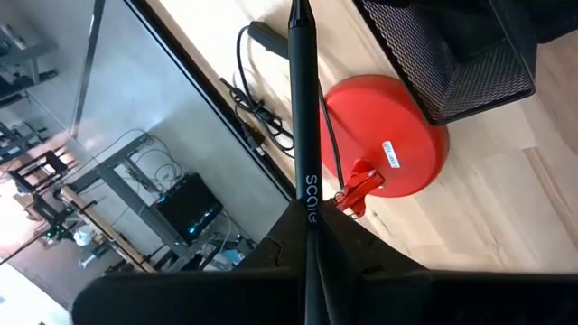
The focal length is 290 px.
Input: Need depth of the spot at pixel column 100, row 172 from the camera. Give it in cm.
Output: 274 cm
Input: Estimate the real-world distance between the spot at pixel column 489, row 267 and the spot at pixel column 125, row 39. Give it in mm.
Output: 2503 mm
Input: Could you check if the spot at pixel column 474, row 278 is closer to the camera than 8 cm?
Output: yes
